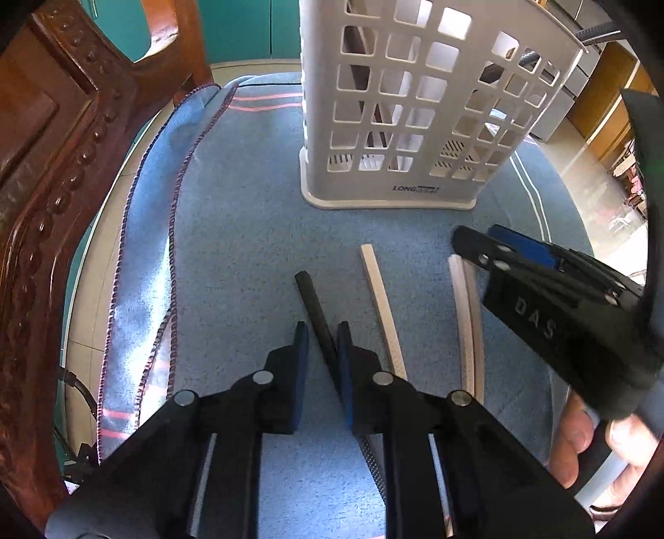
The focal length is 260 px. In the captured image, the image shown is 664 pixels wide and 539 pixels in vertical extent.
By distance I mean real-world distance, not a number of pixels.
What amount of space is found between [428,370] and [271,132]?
7.43 inches

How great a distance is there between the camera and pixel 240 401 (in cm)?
6.6

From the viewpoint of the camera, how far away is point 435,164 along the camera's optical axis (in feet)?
0.414

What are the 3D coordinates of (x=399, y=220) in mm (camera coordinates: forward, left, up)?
(153, -49, 30)

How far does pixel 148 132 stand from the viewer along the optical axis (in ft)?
2.479

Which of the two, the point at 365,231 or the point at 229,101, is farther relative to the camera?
the point at 229,101

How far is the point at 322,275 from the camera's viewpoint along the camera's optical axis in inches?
5.24

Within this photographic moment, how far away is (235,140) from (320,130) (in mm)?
88

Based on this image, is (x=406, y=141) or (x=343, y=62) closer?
(x=343, y=62)

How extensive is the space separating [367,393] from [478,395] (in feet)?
0.291

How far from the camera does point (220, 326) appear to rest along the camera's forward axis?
4.51 inches

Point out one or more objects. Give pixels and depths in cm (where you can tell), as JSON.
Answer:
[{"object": "carved dark wood chair", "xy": [54, 166]}, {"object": "white slotted utensil holder", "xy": [419, 108], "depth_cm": 9.1}, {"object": "blue towel", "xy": [249, 232], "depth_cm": 13.7}]

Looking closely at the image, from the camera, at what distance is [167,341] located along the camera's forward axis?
10.5cm

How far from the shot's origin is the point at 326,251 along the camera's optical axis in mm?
139

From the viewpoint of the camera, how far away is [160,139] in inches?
5.33

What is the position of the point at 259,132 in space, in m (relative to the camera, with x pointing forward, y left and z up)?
(0.169, 0.046, 0.102)

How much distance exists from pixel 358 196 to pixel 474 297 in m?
0.094

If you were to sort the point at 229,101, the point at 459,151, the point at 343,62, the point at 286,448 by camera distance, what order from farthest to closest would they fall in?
the point at 229,101 → the point at 459,151 → the point at 286,448 → the point at 343,62
